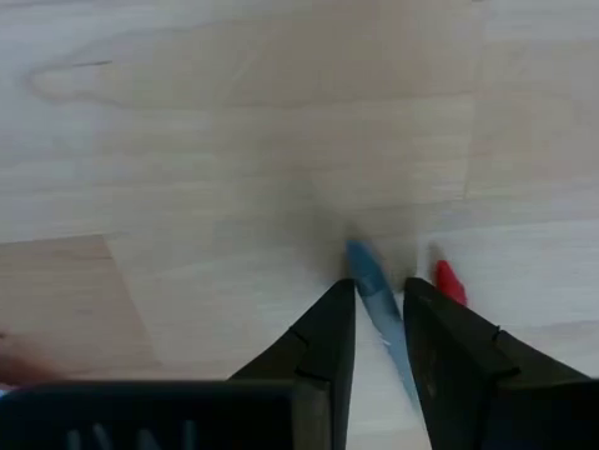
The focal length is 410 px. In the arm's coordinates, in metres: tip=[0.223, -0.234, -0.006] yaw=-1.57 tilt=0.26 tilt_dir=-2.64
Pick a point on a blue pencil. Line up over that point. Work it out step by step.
Blue pencil: pixel (366, 265)
Going straight down, the gripper lands at: (371, 295)
Offset right in the picture ≈ -0.001 m
Offset up in the picture ≈ 0.009 m
Picture right, in the arm's axes = (cos(yaw), sin(yaw)) = (cos(-1.57), sin(-1.57)) = (0.001, -1.000)
Picture up, in the arm's axes = (-sin(yaw), cos(yaw)) = (1.000, 0.001)
Move = offset right · picture right + offset up · picture up = -0.001 · (0.001, -1.000) + 0.009 · (1.000, 0.001) = (0.009, 0.001) m
Target = tip + move = (0.223, -0.234) + (0.009, 0.001) = (0.232, -0.233) m
Length of the move = √(0.009² + 0.001²) = 0.009 m
Lined up to begin with (within 0.02 m)? 0.009 < 0.02, so yes
